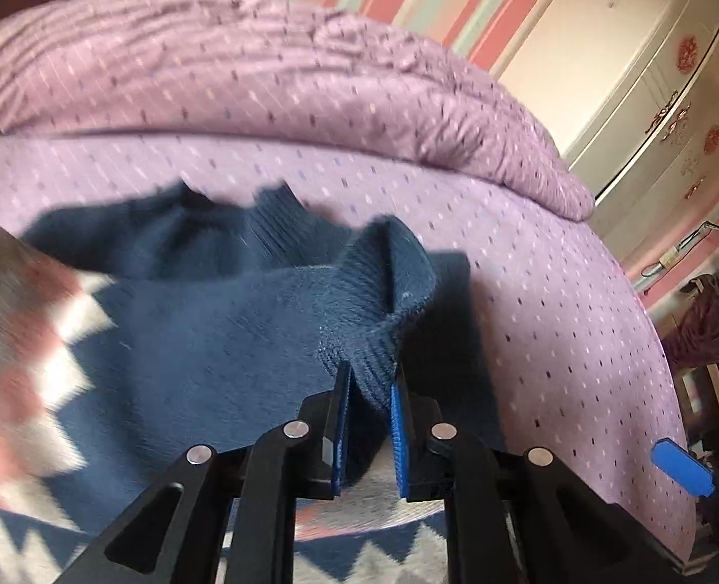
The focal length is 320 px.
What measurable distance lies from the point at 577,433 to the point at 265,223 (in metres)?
0.39

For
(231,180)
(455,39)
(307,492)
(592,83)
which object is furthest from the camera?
(455,39)

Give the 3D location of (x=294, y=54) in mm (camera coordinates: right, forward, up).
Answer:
(-89, 325, 314)

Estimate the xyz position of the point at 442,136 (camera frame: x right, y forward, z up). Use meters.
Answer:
(0.127, 0.433, 0.241)

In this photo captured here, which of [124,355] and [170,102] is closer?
[124,355]

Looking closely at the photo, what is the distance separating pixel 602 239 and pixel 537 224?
1244mm

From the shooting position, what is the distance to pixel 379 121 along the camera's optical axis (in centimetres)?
38.1

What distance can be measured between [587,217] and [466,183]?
1.613ft

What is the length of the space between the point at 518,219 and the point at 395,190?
0.874 feet

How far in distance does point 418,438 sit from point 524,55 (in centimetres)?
158.2

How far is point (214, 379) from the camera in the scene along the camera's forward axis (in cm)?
15.2

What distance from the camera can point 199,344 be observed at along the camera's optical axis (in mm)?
159

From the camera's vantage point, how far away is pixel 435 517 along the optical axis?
0.17m

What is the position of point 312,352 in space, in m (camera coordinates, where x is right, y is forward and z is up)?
(-0.025, 0.166, -0.032)

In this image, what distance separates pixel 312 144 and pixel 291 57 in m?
0.13

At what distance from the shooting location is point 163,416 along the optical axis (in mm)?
132

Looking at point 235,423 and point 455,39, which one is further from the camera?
point 455,39

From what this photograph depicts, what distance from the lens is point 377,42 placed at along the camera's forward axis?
1.437 feet

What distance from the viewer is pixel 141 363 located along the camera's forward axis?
14.2cm

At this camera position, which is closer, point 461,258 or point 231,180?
point 461,258

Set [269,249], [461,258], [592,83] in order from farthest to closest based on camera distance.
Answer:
1. [592,83]
2. [461,258]
3. [269,249]

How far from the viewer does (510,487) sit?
0.200 feet

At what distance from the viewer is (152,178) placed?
25.4 cm
